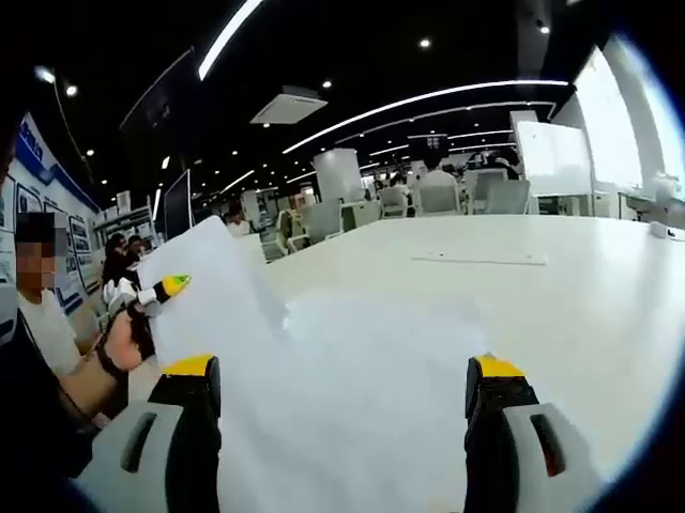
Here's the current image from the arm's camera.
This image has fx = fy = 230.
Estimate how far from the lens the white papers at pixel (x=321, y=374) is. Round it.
21 centimetres
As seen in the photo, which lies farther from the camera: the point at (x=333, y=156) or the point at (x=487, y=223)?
the point at (x=333, y=156)
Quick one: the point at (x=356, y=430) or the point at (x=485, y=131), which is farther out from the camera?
the point at (x=485, y=131)
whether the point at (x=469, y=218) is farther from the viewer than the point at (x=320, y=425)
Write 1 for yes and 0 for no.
1
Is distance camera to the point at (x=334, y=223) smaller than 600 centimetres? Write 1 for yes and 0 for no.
1
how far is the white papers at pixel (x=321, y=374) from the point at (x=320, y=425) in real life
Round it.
7 centimetres
